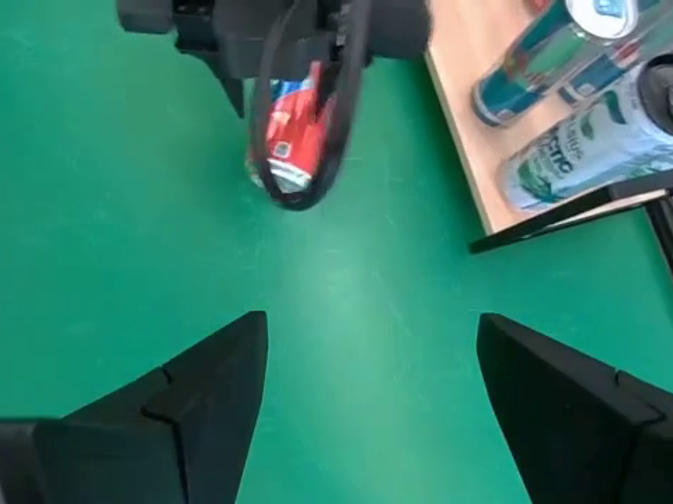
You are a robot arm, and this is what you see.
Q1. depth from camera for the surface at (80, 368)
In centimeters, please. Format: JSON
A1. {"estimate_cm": 35.3}

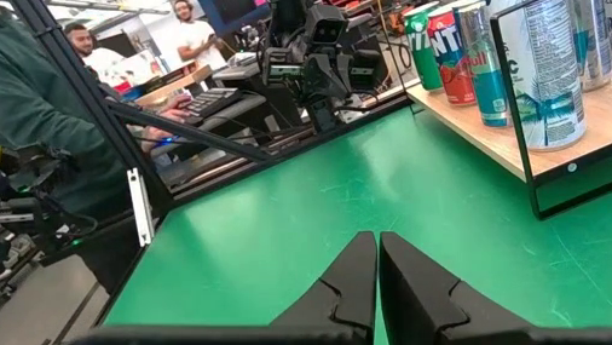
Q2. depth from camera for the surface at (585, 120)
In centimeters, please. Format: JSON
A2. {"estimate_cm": 35.7}

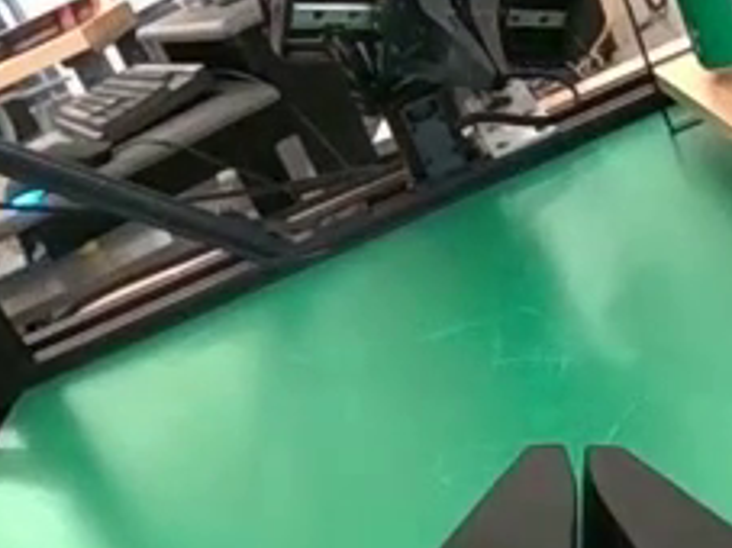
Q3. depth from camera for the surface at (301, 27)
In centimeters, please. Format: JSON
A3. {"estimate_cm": 59.6}

